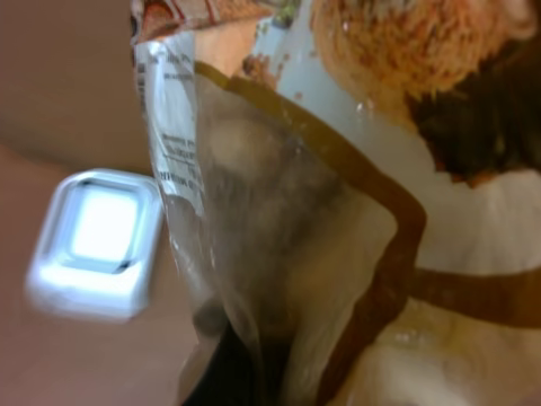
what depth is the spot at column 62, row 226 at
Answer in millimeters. Close to 352 millimeters.
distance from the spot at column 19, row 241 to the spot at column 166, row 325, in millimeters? ~188 millimeters
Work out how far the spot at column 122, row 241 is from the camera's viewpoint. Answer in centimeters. Around 35.4 centimeters.
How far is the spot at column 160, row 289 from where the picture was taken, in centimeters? Roughly 40.8 centimeters.
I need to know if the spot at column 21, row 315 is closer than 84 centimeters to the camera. yes
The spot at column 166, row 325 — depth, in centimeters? I'd estimate 38.9 centimeters.
